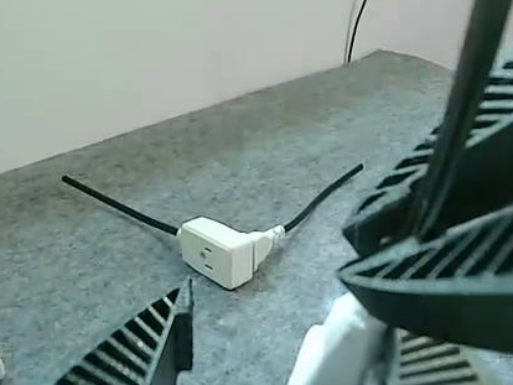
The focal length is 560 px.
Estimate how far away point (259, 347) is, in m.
0.29
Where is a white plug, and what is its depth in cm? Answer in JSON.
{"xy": [226, 254], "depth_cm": 31.4}
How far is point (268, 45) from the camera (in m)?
0.61
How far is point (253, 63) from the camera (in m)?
0.61
